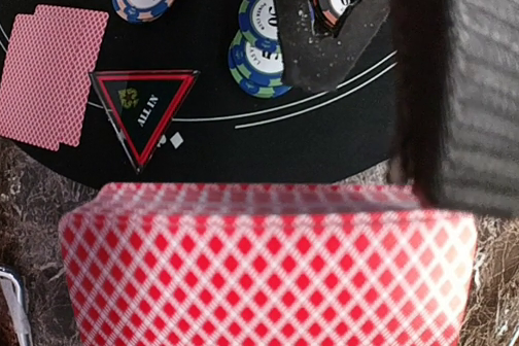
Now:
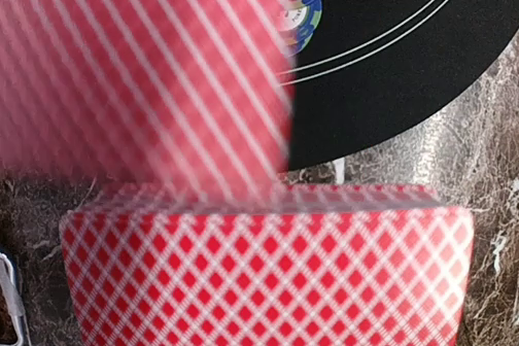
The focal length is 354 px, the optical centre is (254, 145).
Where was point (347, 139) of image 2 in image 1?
[332, 168]
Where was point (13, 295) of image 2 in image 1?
[20, 313]
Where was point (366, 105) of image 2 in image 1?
[349, 137]
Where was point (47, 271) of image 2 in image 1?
[54, 291]
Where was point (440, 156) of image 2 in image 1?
hidden
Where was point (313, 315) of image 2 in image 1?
moved
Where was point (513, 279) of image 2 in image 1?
[493, 292]
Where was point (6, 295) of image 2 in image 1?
[13, 313]
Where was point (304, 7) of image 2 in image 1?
hidden
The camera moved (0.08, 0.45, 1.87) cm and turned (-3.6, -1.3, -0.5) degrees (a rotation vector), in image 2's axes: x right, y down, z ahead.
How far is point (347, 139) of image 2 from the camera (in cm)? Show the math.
Match in image 1: (332, 168)
Lens distortion: small
Without the rotation = (332, 168) rotated by (3.6, 1.3, 0.5) degrees = (340, 147)
Shift in y = 147 - 139 = 8 px, too small to triangulate
Depth by eye ≈ 18.1 cm
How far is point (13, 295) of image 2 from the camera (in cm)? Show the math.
Match in image 1: (20, 313)
Lens distortion: too large to triangulate
Depth by eye ≈ 20.4 cm
